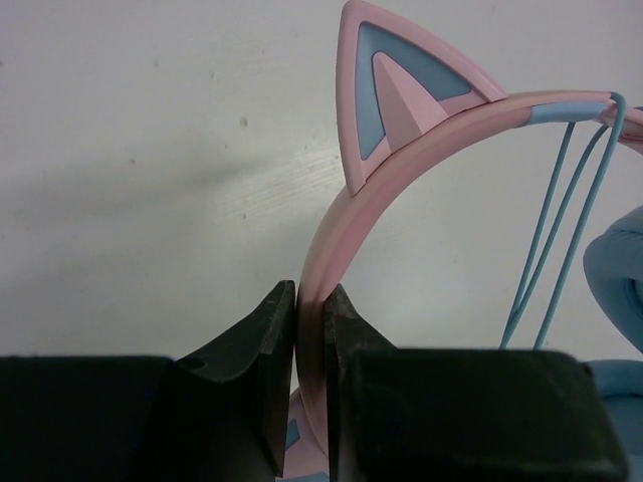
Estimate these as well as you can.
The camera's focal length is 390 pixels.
With the spot at pixel (224, 132) set to zero depth, the spot at pixel (559, 177) sits at 5 inches.
From the look of it, the spot at pixel (178, 192) is 13 inches from the camera.
From the look of it, the spot at pixel (627, 343) is 21 inches from the camera.
From the spot at pixel (159, 154) to the spot at pixel (627, 343) it is 25 inches.
The spot at pixel (276, 260) is at a depth of 14 inches.
